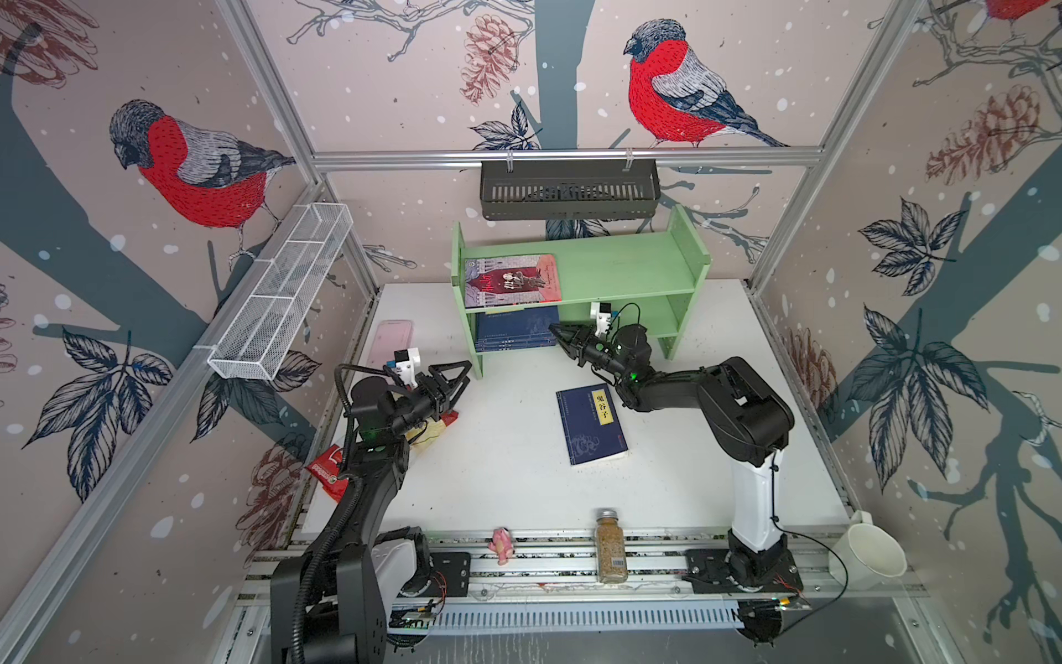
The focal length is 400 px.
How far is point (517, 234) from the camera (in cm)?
114.0
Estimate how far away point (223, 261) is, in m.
0.726
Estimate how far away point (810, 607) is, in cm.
69.3
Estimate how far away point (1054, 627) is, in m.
0.537
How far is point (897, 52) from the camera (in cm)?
76.4
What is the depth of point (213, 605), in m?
0.676
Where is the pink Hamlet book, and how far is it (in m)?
(489, 280), 0.847 m
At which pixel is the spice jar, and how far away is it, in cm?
(610, 551), 72.4 cm
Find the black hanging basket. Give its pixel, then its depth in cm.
(574, 189), 107.1 cm
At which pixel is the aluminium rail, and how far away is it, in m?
(598, 565), 0.720 m
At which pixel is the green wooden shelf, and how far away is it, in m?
(642, 279), 0.871 m
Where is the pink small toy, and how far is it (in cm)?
(502, 544), 75.6 cm
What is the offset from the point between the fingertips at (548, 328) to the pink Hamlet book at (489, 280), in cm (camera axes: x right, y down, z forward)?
-12.4, -10.1, -5.5
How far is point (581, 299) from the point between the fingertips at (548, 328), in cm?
12.0
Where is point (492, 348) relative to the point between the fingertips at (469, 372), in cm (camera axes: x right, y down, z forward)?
3.1, -3.9, 11.8
